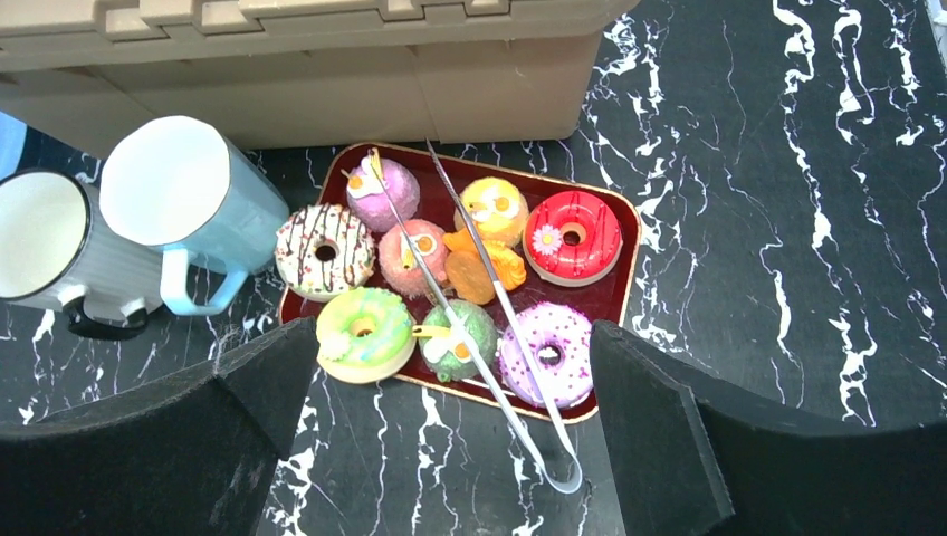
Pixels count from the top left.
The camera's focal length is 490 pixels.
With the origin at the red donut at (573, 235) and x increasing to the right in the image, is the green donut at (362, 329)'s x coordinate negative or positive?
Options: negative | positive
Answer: negative
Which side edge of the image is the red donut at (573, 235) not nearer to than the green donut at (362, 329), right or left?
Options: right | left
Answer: left
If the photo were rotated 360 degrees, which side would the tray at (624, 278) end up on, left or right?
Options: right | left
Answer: right
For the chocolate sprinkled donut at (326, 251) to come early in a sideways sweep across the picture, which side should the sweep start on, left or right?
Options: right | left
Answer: left
